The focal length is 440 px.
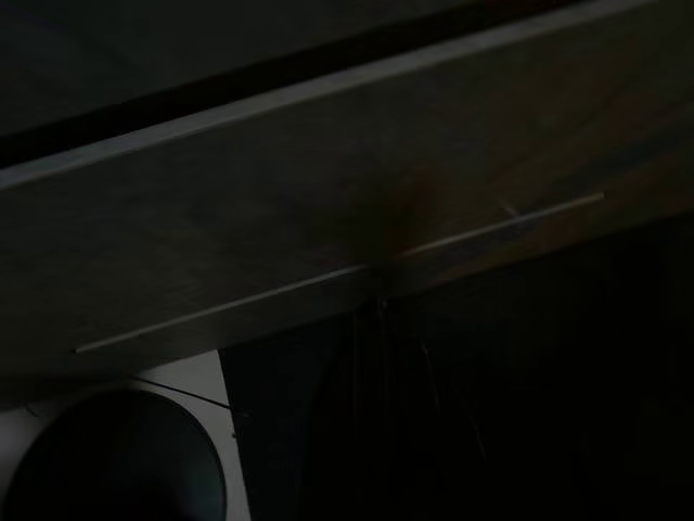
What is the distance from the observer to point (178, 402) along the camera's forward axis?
650mm

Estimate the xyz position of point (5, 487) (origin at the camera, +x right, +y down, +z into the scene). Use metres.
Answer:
(-0.478, 0.321, 0.603)

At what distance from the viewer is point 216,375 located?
661 mm

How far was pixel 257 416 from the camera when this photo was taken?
646mm

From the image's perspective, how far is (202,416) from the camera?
0.646 metres

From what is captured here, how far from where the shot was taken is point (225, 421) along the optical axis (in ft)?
2.113

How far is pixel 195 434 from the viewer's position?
633 mm

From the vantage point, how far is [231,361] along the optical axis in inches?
26.22

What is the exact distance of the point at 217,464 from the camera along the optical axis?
2.051ft

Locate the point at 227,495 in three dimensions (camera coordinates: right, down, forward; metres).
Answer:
(-0.178, 0.341, 0.621)

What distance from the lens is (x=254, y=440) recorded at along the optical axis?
63.7cm
